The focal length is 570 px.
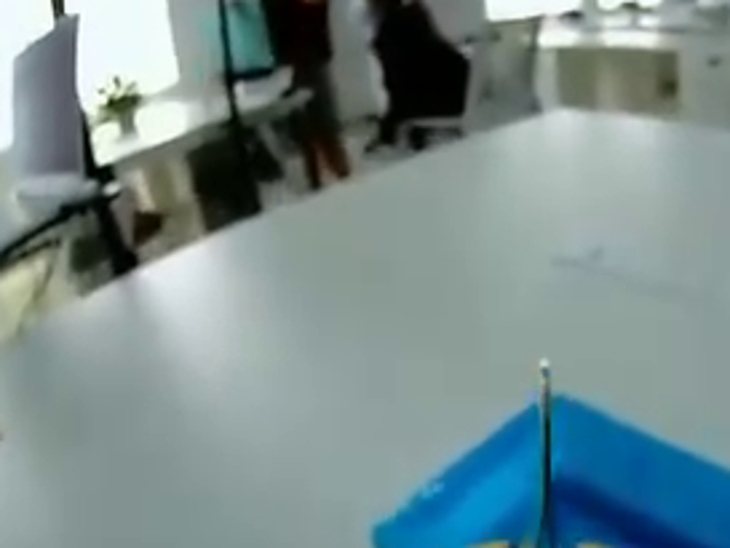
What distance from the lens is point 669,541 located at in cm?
22.1

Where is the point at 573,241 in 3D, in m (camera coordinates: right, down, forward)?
(0.207, -0.032, 0.537)

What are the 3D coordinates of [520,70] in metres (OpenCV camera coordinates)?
(0.541, -0.755, 1.938)

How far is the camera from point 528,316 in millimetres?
437

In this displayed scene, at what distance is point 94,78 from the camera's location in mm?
2928

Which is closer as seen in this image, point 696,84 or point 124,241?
point 124,241

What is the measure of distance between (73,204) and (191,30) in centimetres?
292.3

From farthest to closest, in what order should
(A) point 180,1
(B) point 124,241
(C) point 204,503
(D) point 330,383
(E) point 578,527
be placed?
(A) point 180,1 → (B) point 124,241 → (D) point 330,383 → (C) point 204,503 → (E) point 578,527

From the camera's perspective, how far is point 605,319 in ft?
1.338

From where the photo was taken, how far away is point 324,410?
15.43 inches

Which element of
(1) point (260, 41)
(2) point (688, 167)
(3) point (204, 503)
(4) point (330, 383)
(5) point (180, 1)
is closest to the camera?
(3) point (204, 503)

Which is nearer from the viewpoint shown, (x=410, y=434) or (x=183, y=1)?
(x=410, y=434)

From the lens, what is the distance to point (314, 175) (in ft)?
7.767

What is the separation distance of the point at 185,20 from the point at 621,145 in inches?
122.03

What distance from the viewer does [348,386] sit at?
41.2 centimetres

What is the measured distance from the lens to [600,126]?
3.077ft

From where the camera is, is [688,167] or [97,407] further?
[688,167]

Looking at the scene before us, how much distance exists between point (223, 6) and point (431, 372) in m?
1.445

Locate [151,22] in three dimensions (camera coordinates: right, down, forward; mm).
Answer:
(-1390, -1453, 3038)

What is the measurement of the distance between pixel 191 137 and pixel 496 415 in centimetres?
168.0

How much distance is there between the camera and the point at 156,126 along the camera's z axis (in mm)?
2095

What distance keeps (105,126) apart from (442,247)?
7.273 ft

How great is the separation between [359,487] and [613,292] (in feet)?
0.877
